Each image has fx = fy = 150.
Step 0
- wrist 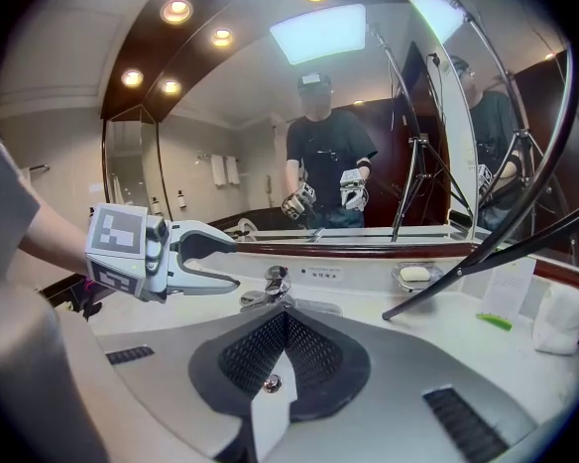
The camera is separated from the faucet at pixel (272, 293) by 304mm.
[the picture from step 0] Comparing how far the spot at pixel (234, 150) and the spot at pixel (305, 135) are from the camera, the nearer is the spot at pixel (305, 135).
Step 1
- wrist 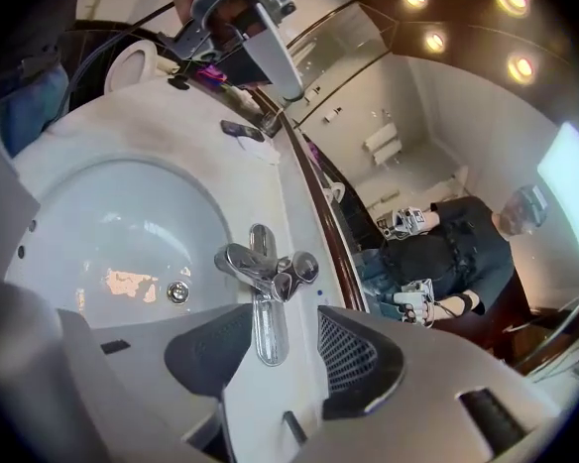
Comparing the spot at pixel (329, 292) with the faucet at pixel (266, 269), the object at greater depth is the spot at pixel (329, 292).
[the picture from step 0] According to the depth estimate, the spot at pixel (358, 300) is 327mm from the camera.
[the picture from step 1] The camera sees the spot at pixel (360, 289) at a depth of 239mm.
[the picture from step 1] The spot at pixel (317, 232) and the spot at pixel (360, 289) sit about 151mm from each other.
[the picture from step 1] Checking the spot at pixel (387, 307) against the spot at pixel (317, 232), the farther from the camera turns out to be the spot at pixel (387, 307).
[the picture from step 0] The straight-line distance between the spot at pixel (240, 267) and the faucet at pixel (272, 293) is 251mm.
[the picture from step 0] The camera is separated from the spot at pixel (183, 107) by 1130mm.
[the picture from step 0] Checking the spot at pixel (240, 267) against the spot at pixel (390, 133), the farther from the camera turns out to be the spot at pixel (390, 133).
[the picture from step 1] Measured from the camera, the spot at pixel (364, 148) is 1388mm away.
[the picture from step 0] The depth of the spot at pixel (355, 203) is 569mm.
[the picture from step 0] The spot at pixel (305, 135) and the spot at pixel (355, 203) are 556mm apart.
